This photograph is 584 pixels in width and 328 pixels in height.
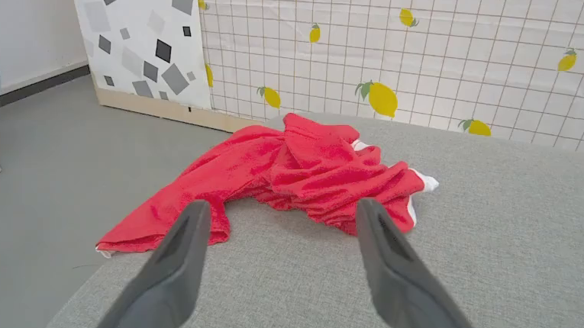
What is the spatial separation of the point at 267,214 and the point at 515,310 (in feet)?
0.717

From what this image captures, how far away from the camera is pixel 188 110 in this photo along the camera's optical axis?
1.348 m

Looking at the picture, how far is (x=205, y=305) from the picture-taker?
284 mm

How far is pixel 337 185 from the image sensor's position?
33.3cm

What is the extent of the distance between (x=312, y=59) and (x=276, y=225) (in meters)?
0.814

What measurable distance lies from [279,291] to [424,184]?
16.8 centimetres

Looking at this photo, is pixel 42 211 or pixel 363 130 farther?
pixel 42 211

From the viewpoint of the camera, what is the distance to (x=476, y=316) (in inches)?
10.56

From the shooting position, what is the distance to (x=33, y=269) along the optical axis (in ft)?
2.626

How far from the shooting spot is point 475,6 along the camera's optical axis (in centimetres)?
88.7

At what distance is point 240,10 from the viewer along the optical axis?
1.095 meters

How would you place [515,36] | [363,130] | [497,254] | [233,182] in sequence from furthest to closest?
[515,36] > [363,130] > [233,182] > [497,254]

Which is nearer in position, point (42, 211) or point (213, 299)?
point (213, 299)

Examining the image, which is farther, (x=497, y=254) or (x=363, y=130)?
(x=363, y=130)

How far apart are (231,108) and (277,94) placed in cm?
18.4

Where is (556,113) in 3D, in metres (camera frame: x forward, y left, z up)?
(0.921, -0.620, 0.119)

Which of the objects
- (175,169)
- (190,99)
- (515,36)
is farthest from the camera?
(190,99)

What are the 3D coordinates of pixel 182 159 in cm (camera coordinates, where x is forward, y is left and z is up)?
(118.2, 35.2, 1.7)

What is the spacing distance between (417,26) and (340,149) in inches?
28.78

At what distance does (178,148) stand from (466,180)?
3.346 ft

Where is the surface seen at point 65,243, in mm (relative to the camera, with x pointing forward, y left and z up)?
(870, 557, -194)

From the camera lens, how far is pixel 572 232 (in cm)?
34.2

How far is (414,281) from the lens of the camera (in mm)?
96
